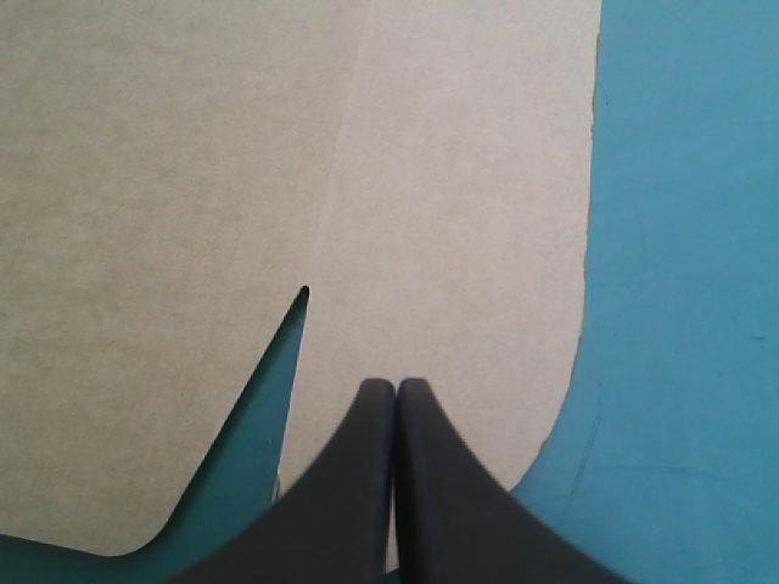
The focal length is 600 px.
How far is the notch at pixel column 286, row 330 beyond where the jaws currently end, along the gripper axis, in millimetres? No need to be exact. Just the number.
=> 80
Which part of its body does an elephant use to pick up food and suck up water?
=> An elephant uses its trunk.
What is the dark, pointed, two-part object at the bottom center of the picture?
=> Gripper fingers
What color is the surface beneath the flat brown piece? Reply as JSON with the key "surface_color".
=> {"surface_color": "blue"}
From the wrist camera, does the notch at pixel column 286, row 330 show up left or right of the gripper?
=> left
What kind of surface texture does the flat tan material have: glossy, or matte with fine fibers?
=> Matte with fine fibers
